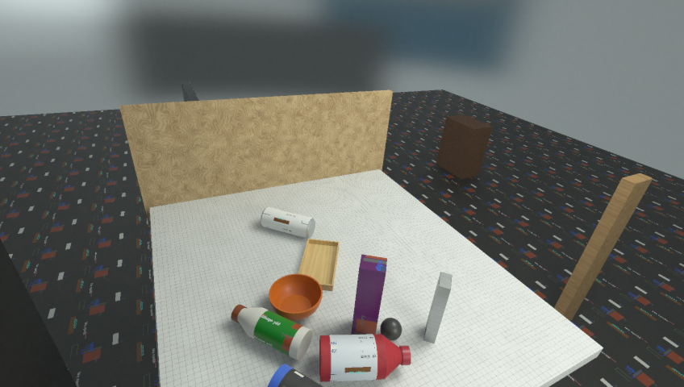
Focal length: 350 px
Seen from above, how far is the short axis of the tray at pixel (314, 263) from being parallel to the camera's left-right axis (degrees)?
approx. 3°

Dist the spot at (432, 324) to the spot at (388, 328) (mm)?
approx. 79 millimeters

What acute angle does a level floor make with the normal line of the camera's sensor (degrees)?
approx. 30°

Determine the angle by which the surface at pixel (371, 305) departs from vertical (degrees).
approx. 0°

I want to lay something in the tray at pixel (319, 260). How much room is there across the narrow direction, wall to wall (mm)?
approx. 72 millimeters

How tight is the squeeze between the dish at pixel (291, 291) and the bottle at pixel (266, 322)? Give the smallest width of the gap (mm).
approx. 6 millimeters

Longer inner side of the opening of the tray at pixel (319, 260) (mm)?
approx. 145 millimeters

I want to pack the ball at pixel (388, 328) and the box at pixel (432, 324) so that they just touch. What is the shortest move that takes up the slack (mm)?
approx. 43 millimeters

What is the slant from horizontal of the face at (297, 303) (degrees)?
approx. 0°

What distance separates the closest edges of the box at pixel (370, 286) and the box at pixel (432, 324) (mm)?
approx. 90 millimeters

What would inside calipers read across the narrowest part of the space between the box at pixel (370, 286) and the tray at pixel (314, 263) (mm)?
approx. 82 millimeters

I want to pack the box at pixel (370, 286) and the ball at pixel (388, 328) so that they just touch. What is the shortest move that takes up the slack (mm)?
approx. 7 millimeters

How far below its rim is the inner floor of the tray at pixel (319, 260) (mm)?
approx. 13 millimeters

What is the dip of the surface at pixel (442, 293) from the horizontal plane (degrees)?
approx. 90°

